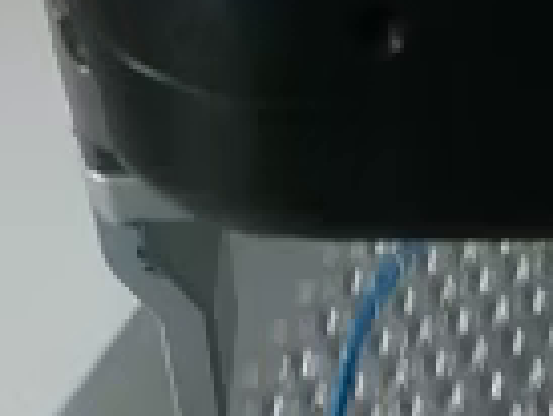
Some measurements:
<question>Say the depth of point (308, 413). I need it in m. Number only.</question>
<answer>0.393</answer>
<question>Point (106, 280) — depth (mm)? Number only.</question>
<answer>444</answer>
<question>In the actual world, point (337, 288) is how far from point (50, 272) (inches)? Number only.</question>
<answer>4.1</answer>
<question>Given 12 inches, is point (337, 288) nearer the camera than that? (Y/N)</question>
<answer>N</answer>
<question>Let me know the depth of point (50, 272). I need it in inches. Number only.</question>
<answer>17.6</answer>
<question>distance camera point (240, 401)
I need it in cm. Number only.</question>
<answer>39.6</answer>
